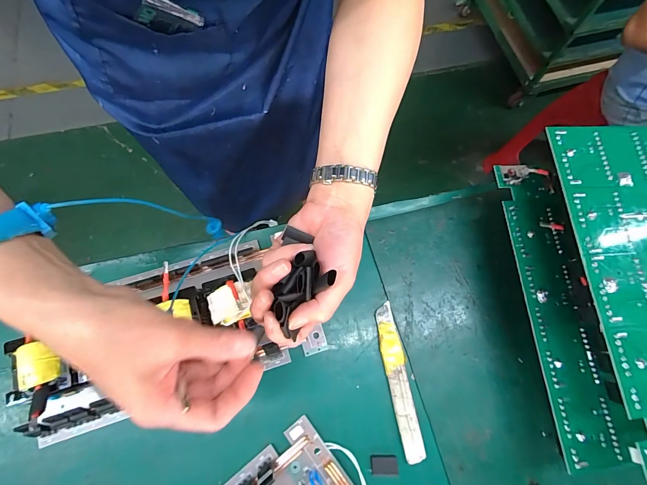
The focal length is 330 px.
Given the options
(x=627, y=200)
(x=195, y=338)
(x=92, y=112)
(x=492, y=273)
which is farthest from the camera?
(x=92, y=112)

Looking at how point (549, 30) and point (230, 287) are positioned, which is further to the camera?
point (549, 30)

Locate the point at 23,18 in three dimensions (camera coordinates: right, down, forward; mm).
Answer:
(-1435, -1074, 1598)

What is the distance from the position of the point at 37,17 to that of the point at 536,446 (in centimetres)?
245.0

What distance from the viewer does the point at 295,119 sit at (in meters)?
0.607

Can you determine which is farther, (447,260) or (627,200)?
(447,260)

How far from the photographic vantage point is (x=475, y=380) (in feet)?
1.145

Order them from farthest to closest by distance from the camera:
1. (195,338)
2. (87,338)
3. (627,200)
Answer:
1. (627,200)
2. (195,338)
3. (87,338)

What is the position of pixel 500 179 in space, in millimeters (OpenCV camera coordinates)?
(187, -67, 351)

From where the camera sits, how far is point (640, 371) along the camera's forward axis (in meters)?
0.258

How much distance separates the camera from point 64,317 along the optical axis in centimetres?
18.1

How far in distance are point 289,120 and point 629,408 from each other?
0.569 metres

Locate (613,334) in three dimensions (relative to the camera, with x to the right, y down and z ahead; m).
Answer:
(0.230, 0.073, 0.265)

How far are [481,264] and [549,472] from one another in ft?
0.696

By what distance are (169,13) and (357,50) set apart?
18.4 centimetres

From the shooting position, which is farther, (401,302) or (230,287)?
(401,302)

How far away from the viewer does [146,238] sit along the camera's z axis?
45.25 inches

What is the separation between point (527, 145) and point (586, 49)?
1.539 ft

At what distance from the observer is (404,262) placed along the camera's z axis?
38.6 cm

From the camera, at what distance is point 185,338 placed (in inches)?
8.18

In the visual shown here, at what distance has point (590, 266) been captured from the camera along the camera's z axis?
0.278 meters

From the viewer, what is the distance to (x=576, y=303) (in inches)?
12.73

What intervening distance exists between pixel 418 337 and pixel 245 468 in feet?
0.702
